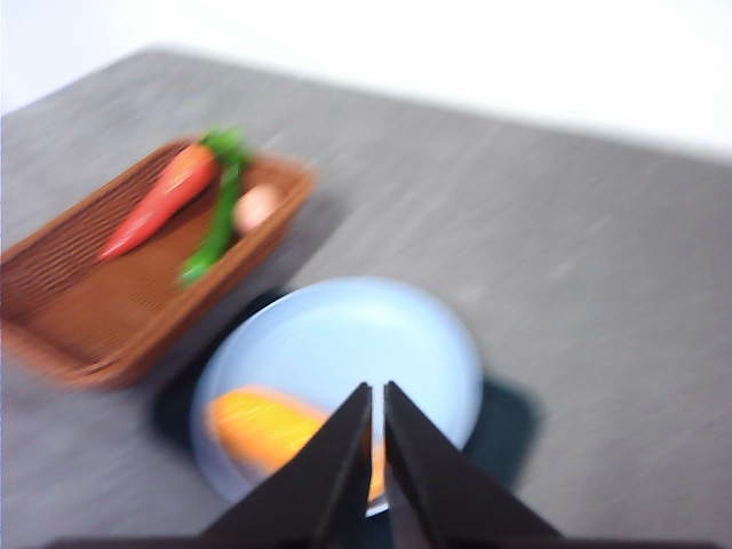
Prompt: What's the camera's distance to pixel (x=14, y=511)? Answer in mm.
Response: 343 millimetres

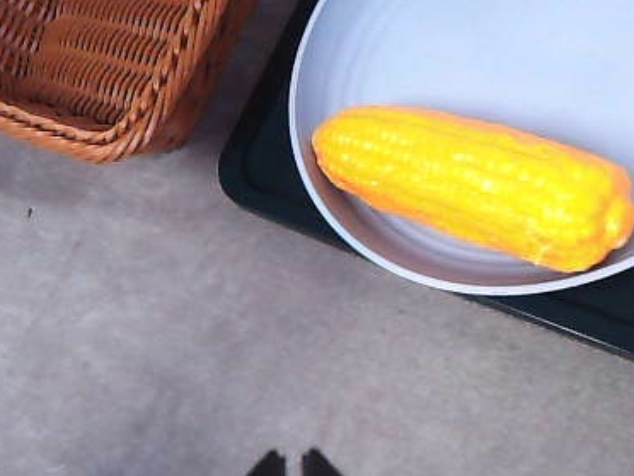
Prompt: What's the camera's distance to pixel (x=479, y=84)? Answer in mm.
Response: 341 millimetres

